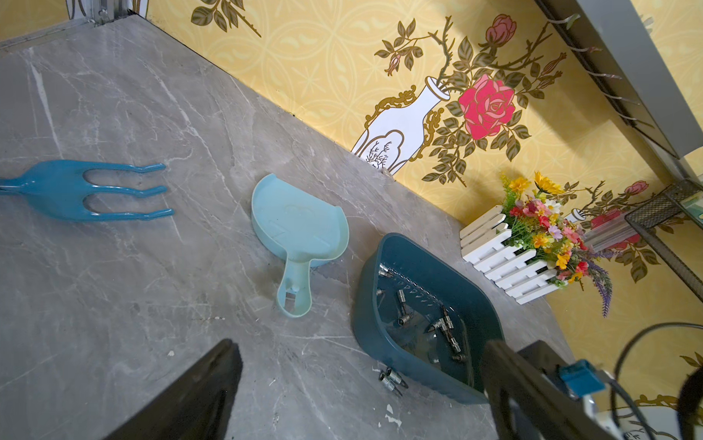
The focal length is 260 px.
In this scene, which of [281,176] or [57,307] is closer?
[57,307]

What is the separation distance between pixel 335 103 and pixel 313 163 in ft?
0.482

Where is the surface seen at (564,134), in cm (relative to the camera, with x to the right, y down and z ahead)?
(47.2, -17.8, 54.7)

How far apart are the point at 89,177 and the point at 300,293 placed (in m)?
0.235

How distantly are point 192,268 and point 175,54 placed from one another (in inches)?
14.27

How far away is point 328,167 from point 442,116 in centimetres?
26.8

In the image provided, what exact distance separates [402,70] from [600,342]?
81.8 cm

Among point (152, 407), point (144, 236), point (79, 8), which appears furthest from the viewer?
point (79, 8)

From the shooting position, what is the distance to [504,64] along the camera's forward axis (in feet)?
1.520

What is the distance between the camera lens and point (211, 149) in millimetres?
361

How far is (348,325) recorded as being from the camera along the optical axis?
336 millimetres

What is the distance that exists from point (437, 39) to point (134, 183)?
0.499 m

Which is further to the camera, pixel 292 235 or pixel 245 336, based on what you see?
pixel 292 235

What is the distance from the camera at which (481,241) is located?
57.2cm

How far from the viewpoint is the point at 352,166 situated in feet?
1.790

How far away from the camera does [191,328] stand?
0.798 feet

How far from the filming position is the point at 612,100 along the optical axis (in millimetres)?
442

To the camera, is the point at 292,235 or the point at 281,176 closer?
the point at 292,235

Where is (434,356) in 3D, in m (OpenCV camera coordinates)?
(0.125, 0.189, 0.387)

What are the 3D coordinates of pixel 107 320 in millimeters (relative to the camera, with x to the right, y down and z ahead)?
(-197, 76, 215)

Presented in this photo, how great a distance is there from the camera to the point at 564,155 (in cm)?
58.1

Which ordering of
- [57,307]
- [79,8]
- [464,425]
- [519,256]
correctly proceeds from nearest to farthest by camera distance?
[57,307], [464,425], [79,8], [519,256]

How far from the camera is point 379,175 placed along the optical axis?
58.8 cm
